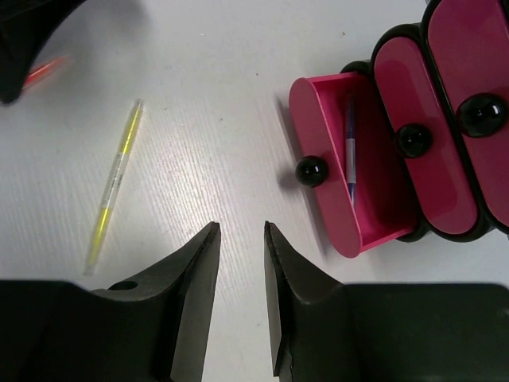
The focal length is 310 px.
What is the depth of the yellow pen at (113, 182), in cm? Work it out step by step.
Physical span ~ 15.7 cm
Edge pixels: (86, 275), (139, 100)
Span in pixels = sqrt((139 - 86)**2 + (275 - 100)**2) = 183 px
Distance = focal length * physical span / span in pixels = 310 * 15.7 / 183 = 26.6 cm
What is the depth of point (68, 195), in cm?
25.0
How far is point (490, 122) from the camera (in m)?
0.204
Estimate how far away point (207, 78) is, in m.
0.308
